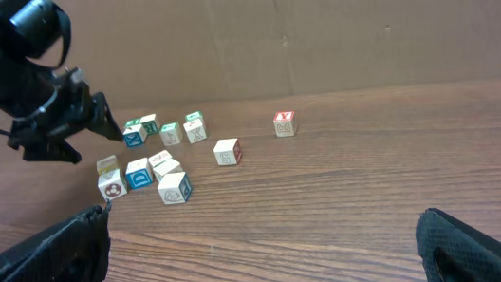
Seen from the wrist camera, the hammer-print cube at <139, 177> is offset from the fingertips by 19.6 cm to the left.
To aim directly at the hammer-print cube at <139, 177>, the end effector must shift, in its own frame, down.
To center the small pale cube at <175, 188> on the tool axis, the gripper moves 12.4 cm to the left and 18.4 cm down.
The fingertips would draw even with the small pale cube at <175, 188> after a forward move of 24.4 cm.
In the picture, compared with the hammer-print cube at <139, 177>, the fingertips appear lower.
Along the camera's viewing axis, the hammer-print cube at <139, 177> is 45.3 cm out.
